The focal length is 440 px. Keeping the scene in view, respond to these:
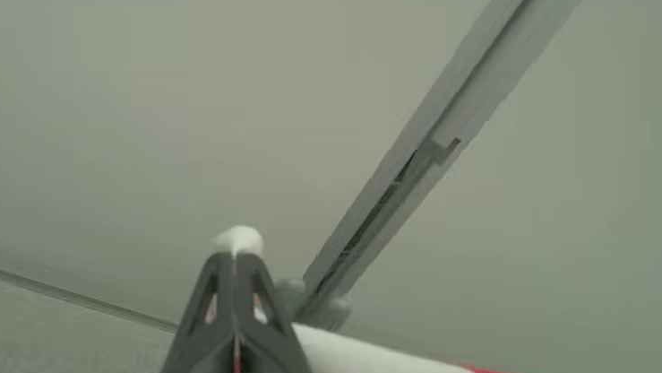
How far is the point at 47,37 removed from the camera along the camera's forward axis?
0.349 m

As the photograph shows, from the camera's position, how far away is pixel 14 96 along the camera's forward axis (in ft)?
1.196

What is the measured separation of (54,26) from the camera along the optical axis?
0.346 metres

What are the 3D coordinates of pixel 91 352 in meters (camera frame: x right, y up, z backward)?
(-0.131, -0.092, -0.215)

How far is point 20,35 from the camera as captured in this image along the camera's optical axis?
0.343 m

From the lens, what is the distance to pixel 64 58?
0.360 metres

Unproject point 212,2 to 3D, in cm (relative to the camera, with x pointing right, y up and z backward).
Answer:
(-9.7, 15.2, -36.4)

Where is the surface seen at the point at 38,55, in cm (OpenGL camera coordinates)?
(-25.5, 11.8, -35.4)

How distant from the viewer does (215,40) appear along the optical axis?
0.379 metres

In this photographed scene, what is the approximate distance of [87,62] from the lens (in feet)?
1.199

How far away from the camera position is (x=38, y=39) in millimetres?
348

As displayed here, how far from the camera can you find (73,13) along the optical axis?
345mm
